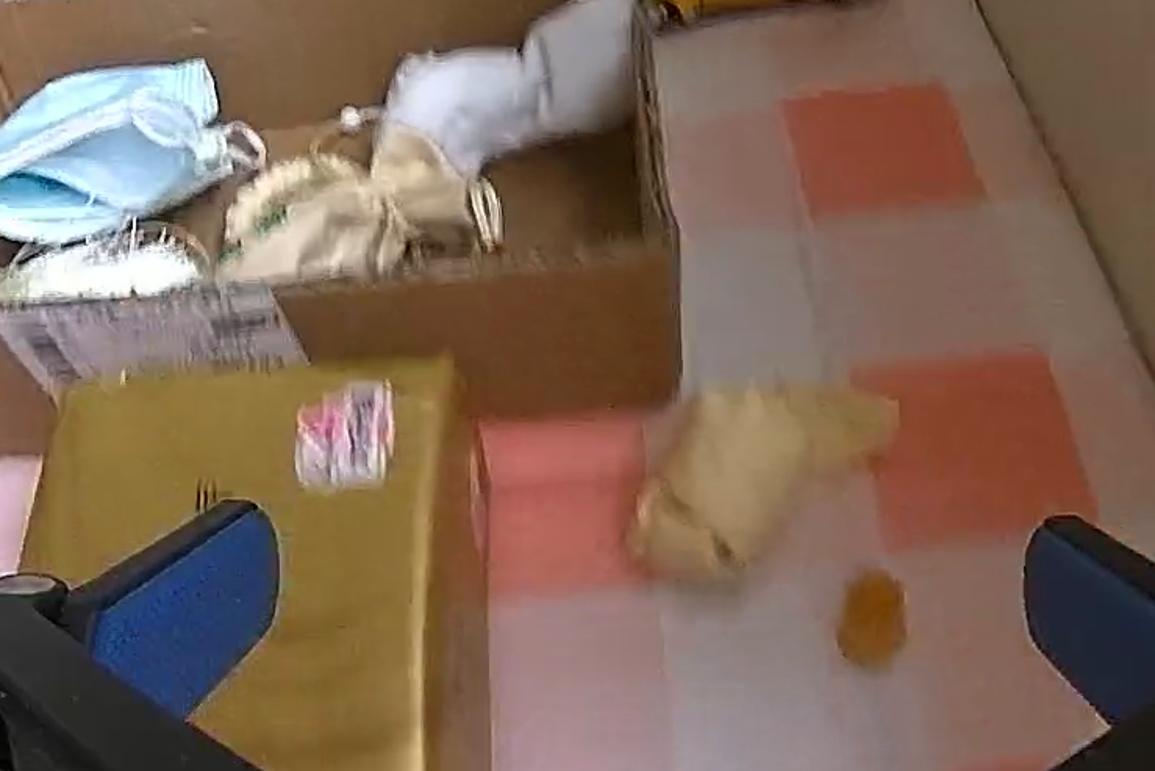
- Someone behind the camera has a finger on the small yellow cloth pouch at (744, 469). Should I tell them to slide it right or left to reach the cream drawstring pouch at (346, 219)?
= left
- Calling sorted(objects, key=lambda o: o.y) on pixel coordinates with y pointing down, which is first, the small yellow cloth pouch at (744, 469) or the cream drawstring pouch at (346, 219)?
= the cream drawstring pouch
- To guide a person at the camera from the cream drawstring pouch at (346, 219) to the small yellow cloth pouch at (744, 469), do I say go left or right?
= right
